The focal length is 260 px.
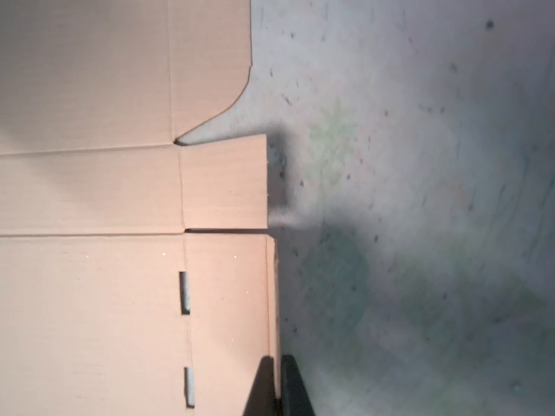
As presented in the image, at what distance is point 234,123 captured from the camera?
121 mm

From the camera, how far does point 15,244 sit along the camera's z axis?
0.129 metres

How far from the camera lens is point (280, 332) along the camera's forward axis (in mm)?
119

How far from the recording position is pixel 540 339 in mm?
109

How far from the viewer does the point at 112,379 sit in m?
0.125

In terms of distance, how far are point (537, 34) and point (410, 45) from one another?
0.049m

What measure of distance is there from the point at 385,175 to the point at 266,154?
0.053 metres

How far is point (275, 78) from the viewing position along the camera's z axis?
0.120 metres

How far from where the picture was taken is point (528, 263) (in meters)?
0.110

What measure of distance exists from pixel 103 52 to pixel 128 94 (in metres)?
0.022

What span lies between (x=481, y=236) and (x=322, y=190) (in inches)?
2.76

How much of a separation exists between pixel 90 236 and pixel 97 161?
0.034 meters

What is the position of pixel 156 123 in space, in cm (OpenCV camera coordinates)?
(-5.6, -3.7, 12.1)

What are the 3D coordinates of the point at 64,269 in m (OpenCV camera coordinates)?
(-0.107, 0.029, 0.126)

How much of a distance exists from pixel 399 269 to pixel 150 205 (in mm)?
118

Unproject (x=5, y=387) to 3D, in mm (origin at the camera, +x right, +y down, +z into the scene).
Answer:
(-146, 90, 131)

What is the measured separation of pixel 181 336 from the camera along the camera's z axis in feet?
0.395

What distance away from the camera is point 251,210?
0.117 m
